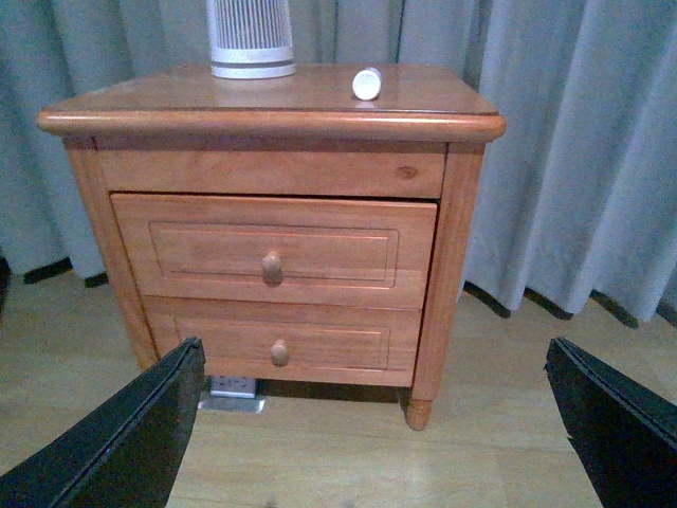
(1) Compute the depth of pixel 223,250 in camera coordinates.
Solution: 523 millimetres
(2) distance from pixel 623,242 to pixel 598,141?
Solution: 238 millimetres
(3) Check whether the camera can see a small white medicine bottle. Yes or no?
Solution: yes
